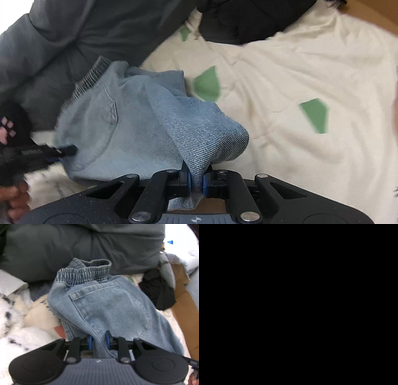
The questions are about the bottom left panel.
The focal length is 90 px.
camera depth of the dark grey duvet at (87, 246):
24.8 cm
point (80, 344) z distance from camera:
8.7 cm
more remote of point (165, 278) and point (177, 314):
point (177, 314)
direct distance point (165, 278)–the dark grey duvet at (87, 246):
47.8 cm
depth order point (170, 286) vs point (76, 357) - farther:
point (170, 286)
